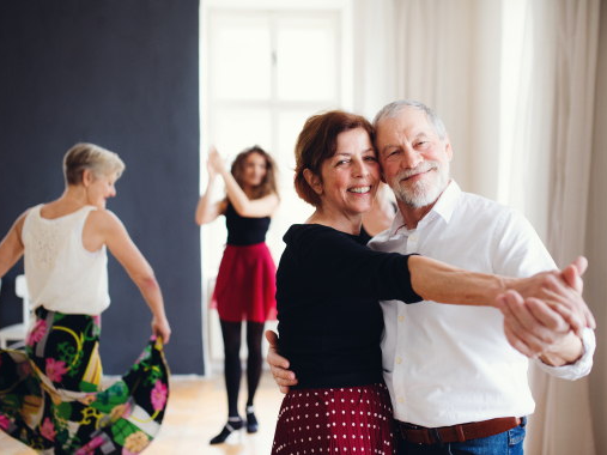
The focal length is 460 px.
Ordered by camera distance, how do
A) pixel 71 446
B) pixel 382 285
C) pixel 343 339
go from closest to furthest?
pixel 382 285 → pixel 343 339 → pixel 71 446

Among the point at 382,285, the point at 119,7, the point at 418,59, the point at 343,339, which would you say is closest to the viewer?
the point at 382,285

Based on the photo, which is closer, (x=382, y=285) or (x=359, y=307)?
(x=382, y=285)

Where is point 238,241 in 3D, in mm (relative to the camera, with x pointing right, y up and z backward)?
(-447, -96, -3192)

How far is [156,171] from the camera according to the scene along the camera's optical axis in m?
4.29

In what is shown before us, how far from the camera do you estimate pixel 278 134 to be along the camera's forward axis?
16.1ft

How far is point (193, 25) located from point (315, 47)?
134 centimetres

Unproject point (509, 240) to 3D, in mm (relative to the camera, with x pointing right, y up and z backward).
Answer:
(472, -29, -1051)

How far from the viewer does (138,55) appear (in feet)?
14.0

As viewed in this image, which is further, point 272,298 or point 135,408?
point 272,298

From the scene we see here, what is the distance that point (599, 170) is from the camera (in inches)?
88.3

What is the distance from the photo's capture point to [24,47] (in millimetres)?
4306

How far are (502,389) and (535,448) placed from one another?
1.71 m

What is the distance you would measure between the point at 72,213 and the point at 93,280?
35 centimetres

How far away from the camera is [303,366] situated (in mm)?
1171

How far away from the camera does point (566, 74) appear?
2260 millimetres

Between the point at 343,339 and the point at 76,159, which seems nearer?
the point at 343,339

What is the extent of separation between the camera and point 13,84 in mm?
4318

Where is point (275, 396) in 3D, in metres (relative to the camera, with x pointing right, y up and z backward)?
(-0.23, -1.44, -3.92)

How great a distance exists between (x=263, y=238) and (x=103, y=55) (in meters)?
2.52

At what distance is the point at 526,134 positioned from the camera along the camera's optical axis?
7.68 feet

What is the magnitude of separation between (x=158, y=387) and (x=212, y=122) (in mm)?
3244

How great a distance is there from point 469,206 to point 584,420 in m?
1.77
